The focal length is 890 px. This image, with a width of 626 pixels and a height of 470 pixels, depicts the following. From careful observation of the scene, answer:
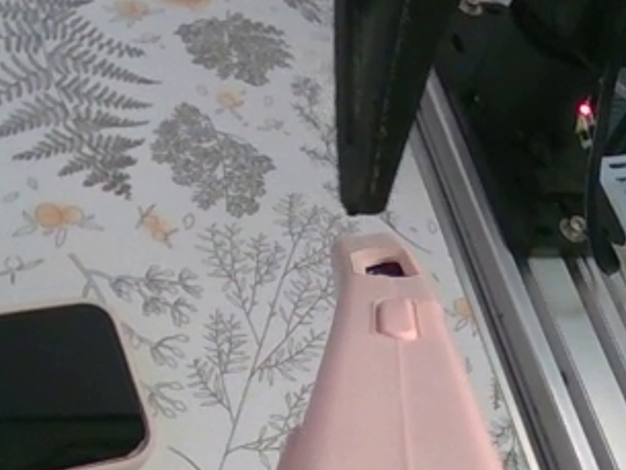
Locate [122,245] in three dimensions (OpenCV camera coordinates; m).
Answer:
(-0.083, 0.005, 0.398)

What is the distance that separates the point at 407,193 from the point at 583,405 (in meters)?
0.141

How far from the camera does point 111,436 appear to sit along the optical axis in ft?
1.065

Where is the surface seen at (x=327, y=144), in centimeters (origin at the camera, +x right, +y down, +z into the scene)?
(0.8, -4.6, 47.7)

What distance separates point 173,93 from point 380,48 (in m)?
0.322

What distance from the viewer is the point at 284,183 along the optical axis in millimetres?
448

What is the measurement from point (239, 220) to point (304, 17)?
170 millimetres

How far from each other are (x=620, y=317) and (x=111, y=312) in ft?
0.835

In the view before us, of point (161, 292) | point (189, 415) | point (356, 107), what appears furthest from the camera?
point (161, 292)

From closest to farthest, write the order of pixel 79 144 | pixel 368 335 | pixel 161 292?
1. pixel 368 335
2. pixel 161 292
3. pixel 79 144

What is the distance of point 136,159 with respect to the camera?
0.433m

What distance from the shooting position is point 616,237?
0.472 meters

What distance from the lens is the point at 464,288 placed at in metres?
0.436

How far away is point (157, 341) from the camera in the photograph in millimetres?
370

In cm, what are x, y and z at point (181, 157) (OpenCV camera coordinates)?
(-6.3, -3.7, 44.2)

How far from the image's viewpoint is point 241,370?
371 millimetres

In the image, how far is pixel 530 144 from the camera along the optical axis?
49.1 cm

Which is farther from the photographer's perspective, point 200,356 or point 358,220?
point 358,220

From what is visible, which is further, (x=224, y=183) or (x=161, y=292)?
(x=224, y=183)

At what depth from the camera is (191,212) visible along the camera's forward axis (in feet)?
1.380

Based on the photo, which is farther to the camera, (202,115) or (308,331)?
(202,115)

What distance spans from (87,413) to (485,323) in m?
0.195

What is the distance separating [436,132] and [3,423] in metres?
0.288
